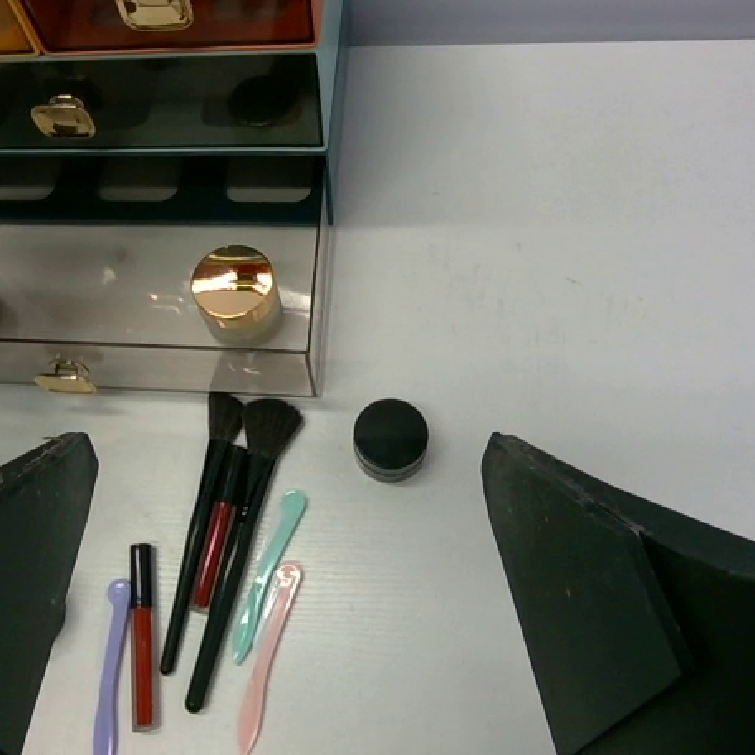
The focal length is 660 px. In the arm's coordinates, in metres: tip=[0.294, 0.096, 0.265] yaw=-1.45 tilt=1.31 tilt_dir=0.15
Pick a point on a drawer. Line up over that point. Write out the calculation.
Drawer: at (88, 5)
Spot straight below the gripper: (340, 584)
Offset right in the picture ≈ -0.116 m
Offset up in the picture ≈ 0.274 m
Picture right, in the arm's axes = (cos(yaw), sin(yaw)) = (cos(-1.45), sin(-1.45)) = (0.121, -0.993)
Picture up, in the arm's axes = (-sin(yaw), cos(yaw)) = (0.993, 0.121)
Move = offset right * picture right + offset up * picture up = -0.116 * (0.121, -0.993) + 0.274 * (0.993, 0.121) = (0.258, 0.148) m
Goal = tip + move = (0.294, 0.096) + (0.258, 0.148) = (0.552, 0.244) m
Distance to move = sqrt(0.258^2 + 0.148^2) = 0.297 m
Lined up to begin with (within 0.02 m)? 0.297 >= 0.02, so no
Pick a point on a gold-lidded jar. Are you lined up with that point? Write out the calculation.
Gold-lidded jar: at (232, 283)
Spot straight below the gripper: (340, 584)
Offset right in the picture ≈ -0.061 m
Offset up in the picture ≈ 0.183 m
Picture right, in the arm's axes = (cos(yaw), sin(yaw)) = (cos(-1.45), sin(-1.45)) = (0.121, -0.993)
Picture up, in the arm's axes = (-sin(yaw), cos(yaw)) = (0.993, 0.121)
Move = offset right * picture right + offset up * picture up = -0.061 * (0.121, -0.993) + 0.183 * (0.993, 0.121) = (0.174, 0.083) m
Goal = tip + move = (0.294, 0.096) + (0.174, 0.083) = (0.468, 0.179) m
Distance to move = sqrt(0.174^2 + 0.083^2) = 0.193 m
Lined up (within 0.02 m)? 0.193 >= 0.02, so no
